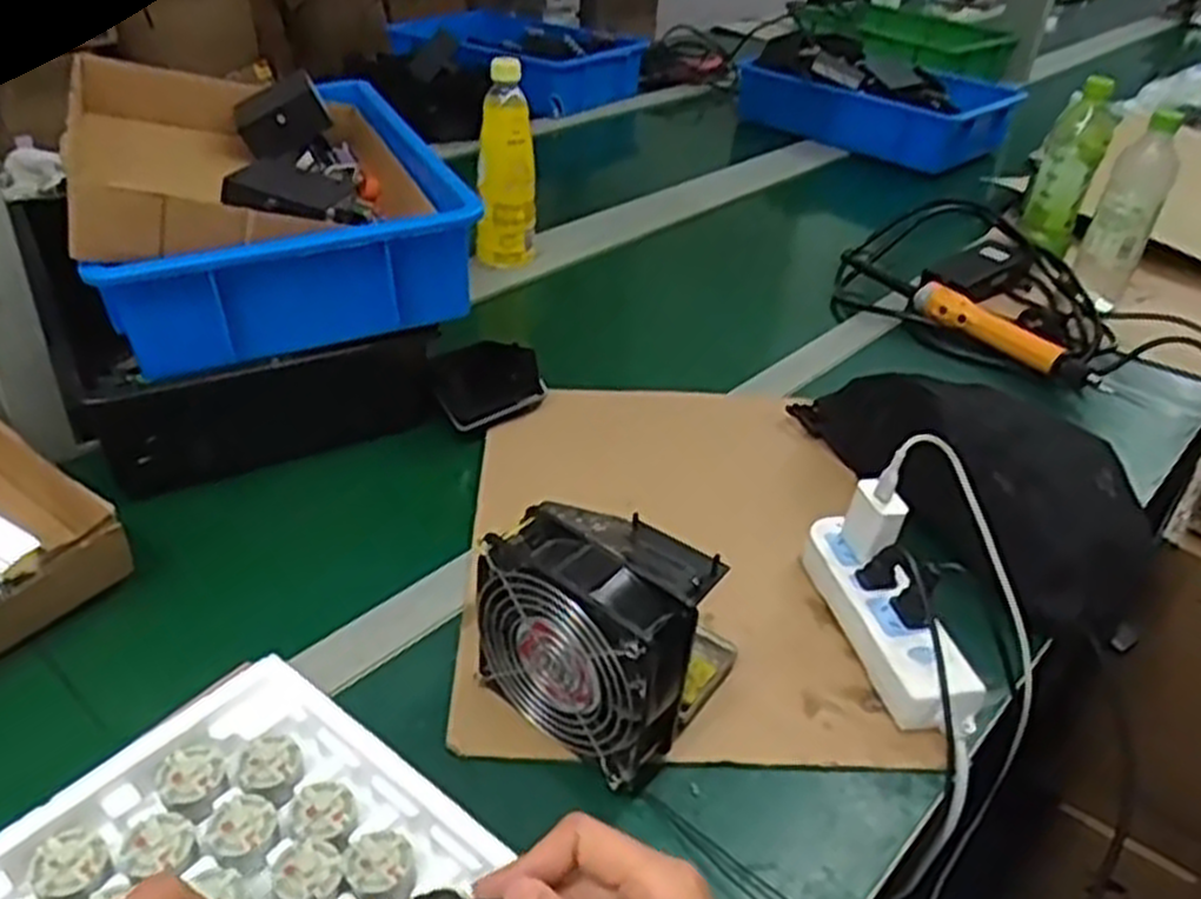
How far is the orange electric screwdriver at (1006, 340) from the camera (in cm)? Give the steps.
Edges: (915, 292), (1101, 384)
True size across the line of sight: about 21.2 cm
Size in pixels = sqrt((1101 - 915)^2 + (384 - 292)^2) = 208 px
Focal length: about 940 px
Depth = focal length * true size / size in pixels = 940 * 21.2 / 208 = 95.8 cm
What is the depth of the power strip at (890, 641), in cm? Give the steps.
Edges: (818, 519), (969, 734)
True size across the line of sight: about 17.4 cm
Size in pixels = sqrt((969 - 818)^2 + (734 - 519)^2) = 263 px
Depth = focal length * true size / size in pixels = 940 * 17.4 / 263 = 62.2 cm
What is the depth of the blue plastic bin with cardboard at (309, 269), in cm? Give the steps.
Edges: (143, 377), (438, 157)
True size across the line of sight: about 31.9 cm
Size in pixels = sqrt((438 - 143)^2 + (377 - 157)^2) = 368 px
Depth = focal length * true size / size in pixels = 940 * 31.9 / 368 = 81.5 cm
